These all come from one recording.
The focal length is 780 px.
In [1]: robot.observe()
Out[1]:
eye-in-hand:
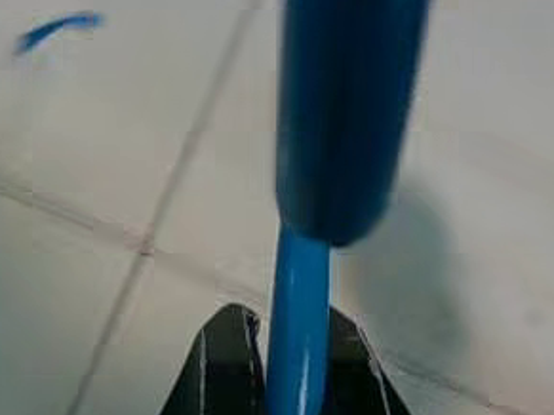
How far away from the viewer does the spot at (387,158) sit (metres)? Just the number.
0.070

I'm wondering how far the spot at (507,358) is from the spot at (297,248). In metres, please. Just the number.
0.787

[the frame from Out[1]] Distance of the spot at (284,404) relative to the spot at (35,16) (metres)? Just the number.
0.765

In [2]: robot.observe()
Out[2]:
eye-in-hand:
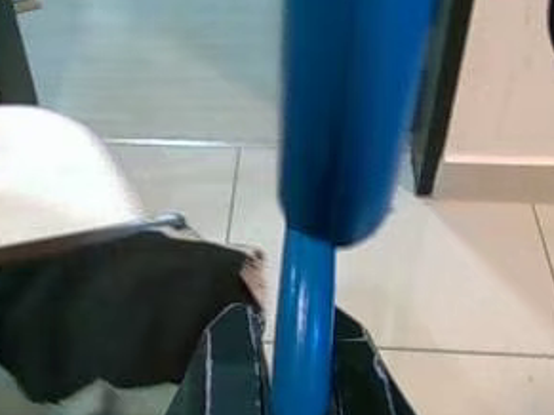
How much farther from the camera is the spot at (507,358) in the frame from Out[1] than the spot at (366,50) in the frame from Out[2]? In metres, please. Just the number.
0.744

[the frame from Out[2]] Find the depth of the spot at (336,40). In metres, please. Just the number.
0.074

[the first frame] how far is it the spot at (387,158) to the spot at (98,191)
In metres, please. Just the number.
0.692

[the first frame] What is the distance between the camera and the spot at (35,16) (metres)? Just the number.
0.771

